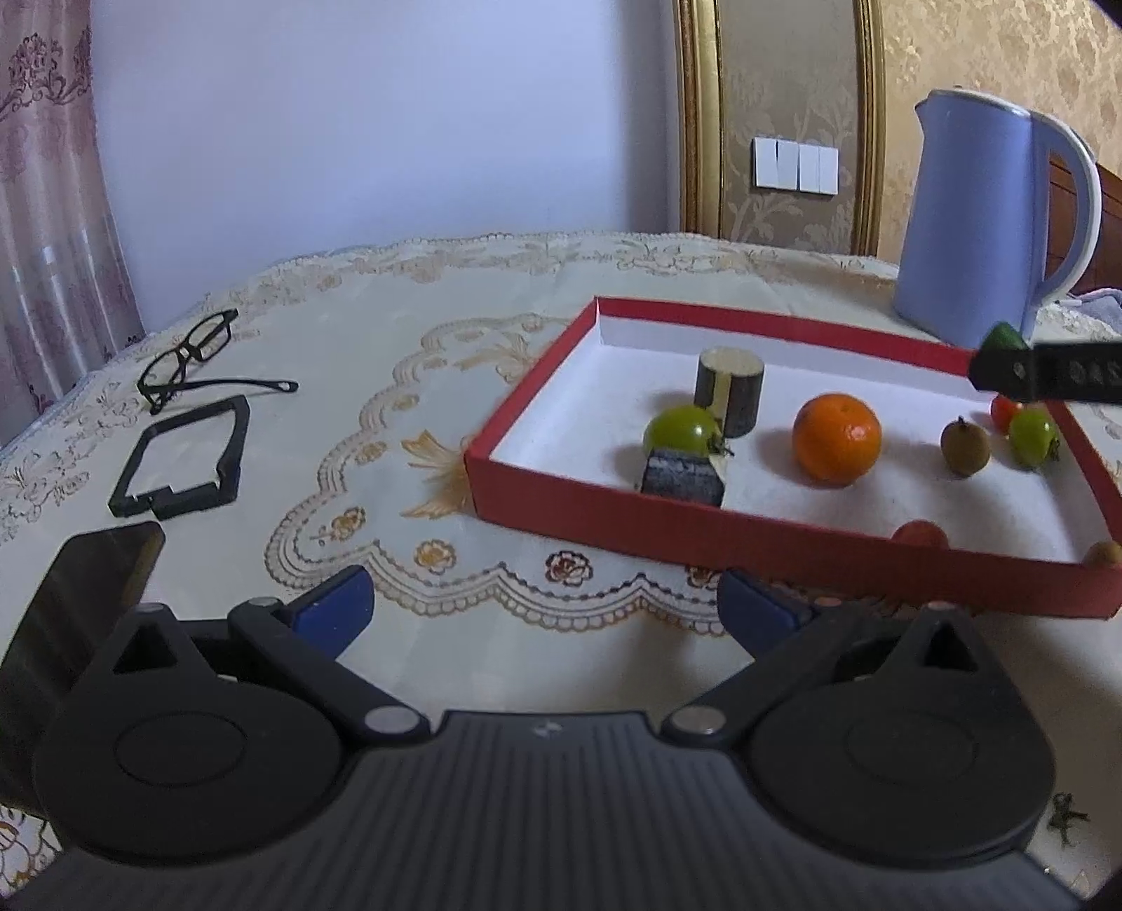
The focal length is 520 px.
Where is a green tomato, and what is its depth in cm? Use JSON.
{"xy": [682, 429], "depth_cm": 20.5}
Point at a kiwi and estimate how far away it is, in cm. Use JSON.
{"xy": [965, 446], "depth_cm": 20.0}
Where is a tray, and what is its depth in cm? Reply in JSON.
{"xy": [771, 543], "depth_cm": 16.2}
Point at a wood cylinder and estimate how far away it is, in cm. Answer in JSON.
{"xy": [729, 382], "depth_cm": 23.3}
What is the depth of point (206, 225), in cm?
85.2
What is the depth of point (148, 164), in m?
0.754
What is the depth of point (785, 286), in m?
0.453
